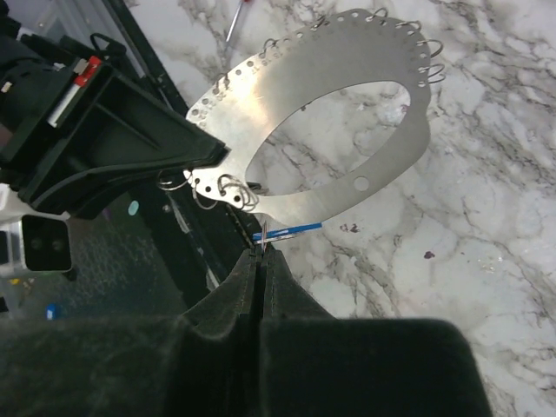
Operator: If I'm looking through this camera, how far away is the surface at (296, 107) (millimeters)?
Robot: 211 mm.
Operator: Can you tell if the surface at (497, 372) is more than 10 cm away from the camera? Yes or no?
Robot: yes
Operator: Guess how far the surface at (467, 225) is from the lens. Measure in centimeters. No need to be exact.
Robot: 32 cm or so.
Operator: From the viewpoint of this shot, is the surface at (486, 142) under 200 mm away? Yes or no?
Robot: no
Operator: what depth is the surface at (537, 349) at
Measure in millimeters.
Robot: About 299 mm.
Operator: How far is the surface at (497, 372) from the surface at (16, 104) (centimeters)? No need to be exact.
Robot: It comes to 44 cm.
